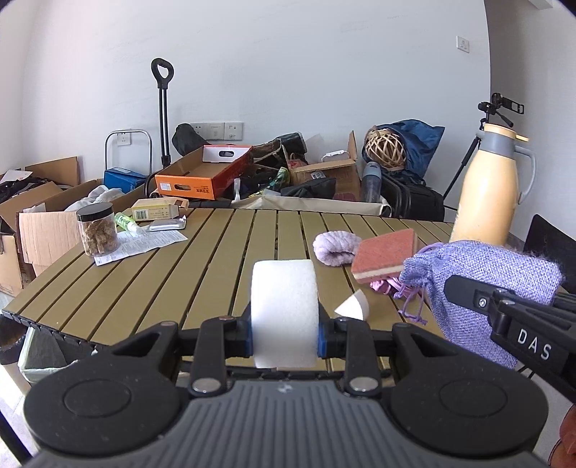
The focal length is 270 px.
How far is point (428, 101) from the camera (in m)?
1.132
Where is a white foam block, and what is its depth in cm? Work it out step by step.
Pixel: (284, 309)
Opposite edges: (250, 315), (318, 313)
Apparent size = √((318 − 250)² + (315 − 313)²) = 68 px
Real size ≈ 2.9 cm
Distance = focal length × real size / apparent size = 270 × 2.9 / 68 = 11.5 cm
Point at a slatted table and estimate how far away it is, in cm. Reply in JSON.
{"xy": [179, 273], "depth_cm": 43.3}
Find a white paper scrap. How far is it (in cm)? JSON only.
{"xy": [355, 306], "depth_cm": 33.7}
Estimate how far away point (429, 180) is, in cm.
129.0
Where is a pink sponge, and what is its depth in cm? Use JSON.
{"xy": [383, 257], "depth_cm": 38.0}
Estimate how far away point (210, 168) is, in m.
1.005
